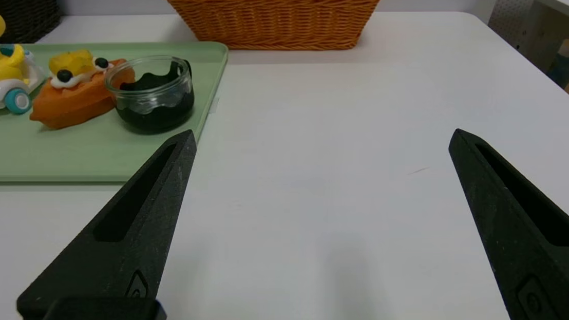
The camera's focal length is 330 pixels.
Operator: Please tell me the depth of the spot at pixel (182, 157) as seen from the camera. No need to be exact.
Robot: 4 in.
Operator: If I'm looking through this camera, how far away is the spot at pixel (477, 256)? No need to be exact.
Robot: 9 in.
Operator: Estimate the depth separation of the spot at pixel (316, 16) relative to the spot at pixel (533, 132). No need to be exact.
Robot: 4 in.
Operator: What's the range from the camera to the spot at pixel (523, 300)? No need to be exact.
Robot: 3 in.
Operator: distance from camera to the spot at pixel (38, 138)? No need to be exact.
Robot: 13 in.
